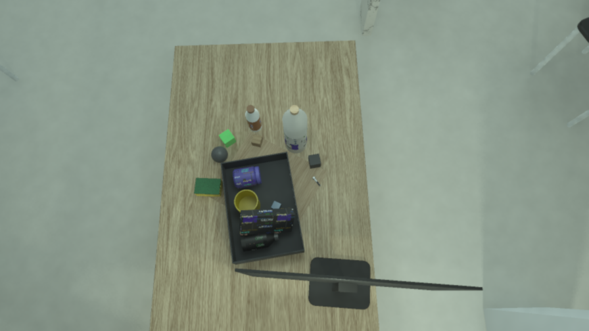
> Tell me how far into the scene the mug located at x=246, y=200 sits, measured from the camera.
Approximately 4.9 ft.
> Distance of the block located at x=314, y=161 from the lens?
Approximately 4.9 ft.
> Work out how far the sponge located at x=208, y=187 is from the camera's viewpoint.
Approximately 4.8 ft.
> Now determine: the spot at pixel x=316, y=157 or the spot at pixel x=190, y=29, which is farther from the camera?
The spot at pixel x=190, y=29.
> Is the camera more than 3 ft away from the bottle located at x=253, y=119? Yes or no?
Yes.
